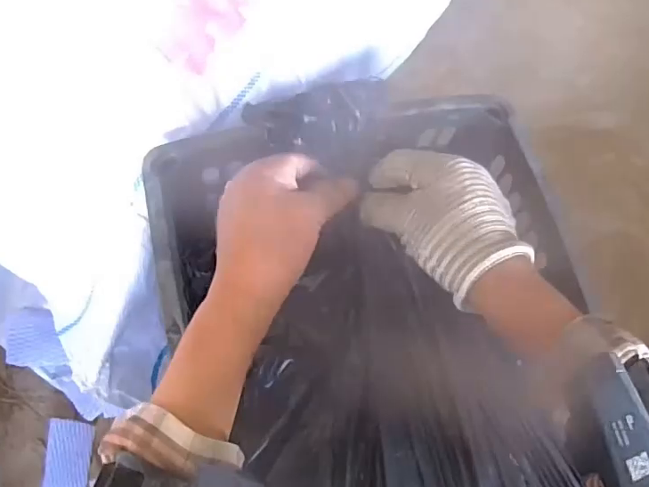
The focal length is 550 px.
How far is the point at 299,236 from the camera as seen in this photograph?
1.048 feet

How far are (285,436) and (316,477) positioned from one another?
0.044m

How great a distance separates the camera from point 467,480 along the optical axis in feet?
1.087

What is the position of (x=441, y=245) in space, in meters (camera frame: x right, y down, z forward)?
(0.065, 0.000, 0.305)

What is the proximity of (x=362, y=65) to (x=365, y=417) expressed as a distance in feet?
1.387

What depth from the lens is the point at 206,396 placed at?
0.927 ft

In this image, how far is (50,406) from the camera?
0.617m

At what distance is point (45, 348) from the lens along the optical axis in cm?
61.8

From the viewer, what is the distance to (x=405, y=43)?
2.272 ft

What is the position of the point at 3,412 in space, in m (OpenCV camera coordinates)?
(-0.425, 0.200, 0.602)

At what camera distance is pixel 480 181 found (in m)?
0.313

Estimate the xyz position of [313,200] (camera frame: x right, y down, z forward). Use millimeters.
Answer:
(-7, -26, 331)

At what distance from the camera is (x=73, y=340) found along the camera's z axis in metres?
0.487

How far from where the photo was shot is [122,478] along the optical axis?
0.238m
